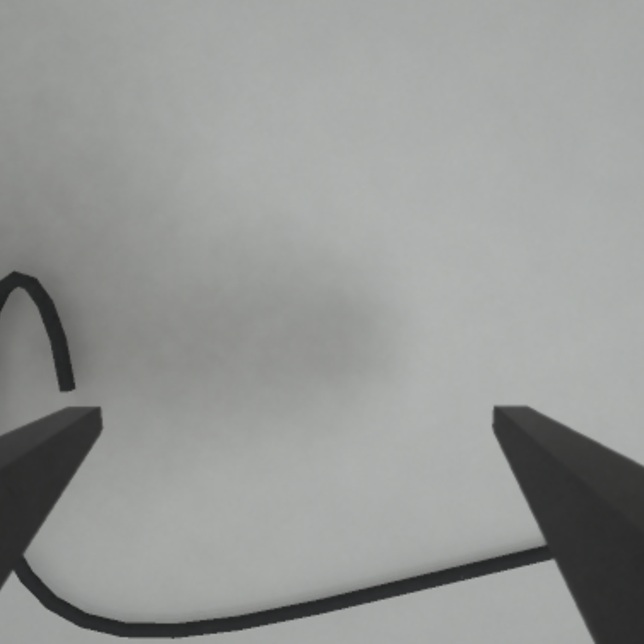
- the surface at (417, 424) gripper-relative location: Right: 3.7 cm, down: 2.8 cm and forward: 6.1 cm.
